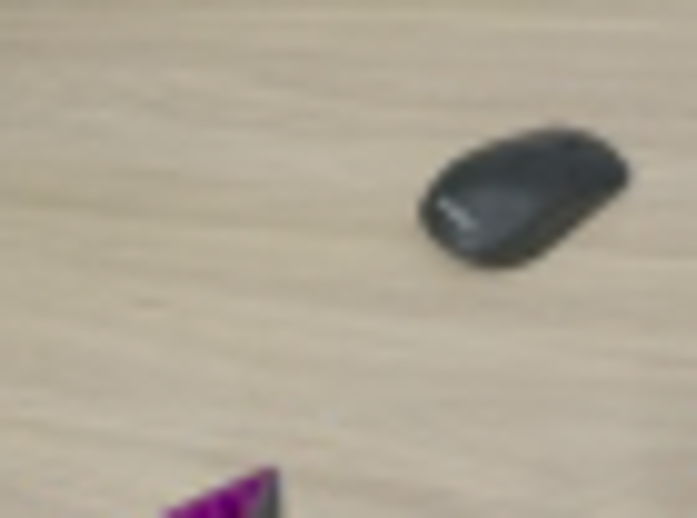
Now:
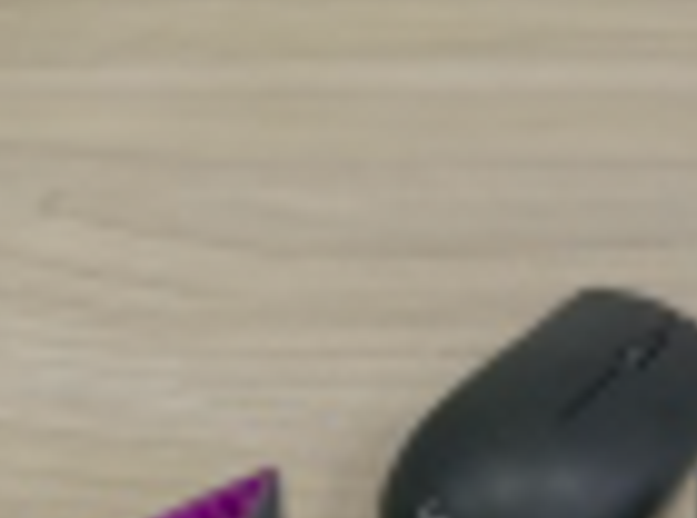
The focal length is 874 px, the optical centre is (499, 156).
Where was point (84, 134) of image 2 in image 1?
[282, 46]
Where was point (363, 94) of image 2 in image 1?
[452, 31]
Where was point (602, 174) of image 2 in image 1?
[583, 78]
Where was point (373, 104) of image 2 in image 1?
[457, 36]
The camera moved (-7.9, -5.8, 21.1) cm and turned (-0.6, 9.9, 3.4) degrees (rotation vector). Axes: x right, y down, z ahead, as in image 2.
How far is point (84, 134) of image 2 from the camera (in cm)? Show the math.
In image 1: (282, 46)
Lens distortion: too large to triangulate
Depth by eye ~ 31.2 cm
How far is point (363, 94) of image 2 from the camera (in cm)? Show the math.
In image 1: (452, 31)
Lens distortion: small
Without the rotation = (452, 31) rotated by (0.6, -9.9, -3.4) degrees = (290, 26)
Shift in x = 290 - 363 = -73 px
Pixels from centre = 290 - 499 = -209 px
Depth = (focal length * move right - pixels from centre * move ahead) / shift = (874 * (-7.9) - (-209) * 21.1) / (-73) = (-6904.6 - (-4409.9)) / (-73) = -2494.7 / (-73) = 34.2 cm
